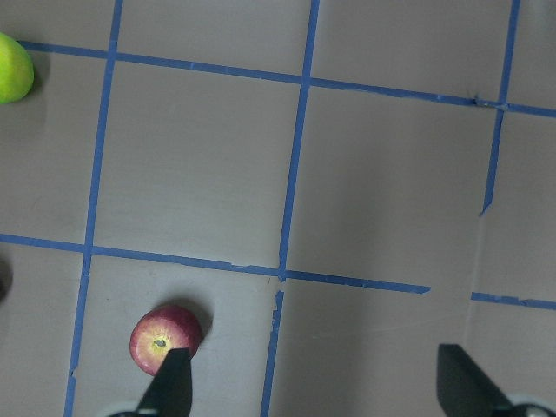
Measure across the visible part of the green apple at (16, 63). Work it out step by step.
Physical size ≈ 6.4 cm
Edges: (16, 42), (16, 99)
Apparent size = 99 − 42 = 57 px
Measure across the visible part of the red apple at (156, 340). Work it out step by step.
Physical size ≈ 7.9 cm
Edges: (130, 353), (197, 321)
Apparent size = √((197 − 130)² + (353 − 321)²) = 74 px
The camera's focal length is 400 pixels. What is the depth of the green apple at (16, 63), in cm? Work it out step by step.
Depth = focal length × physical size / apparent size = 400 × 6.4 / 57 = 44.9 cm
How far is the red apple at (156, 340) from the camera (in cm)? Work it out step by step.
Depth = focal length × physical size / apparent size = 400 × 7.9 / 74 = 42.7 cm
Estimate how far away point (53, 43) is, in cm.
49.0
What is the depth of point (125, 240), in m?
0.493
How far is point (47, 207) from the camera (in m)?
0.492
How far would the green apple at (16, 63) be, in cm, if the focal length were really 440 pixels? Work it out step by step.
Depth = focal length × physical size / apparent size = 440 × 6.4 / 57 = 49.4 cm
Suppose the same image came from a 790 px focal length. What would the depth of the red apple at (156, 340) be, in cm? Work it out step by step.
Depth = focal length × physical size / apparent size = 790 × 7.9 / 74 = 84.3 cm
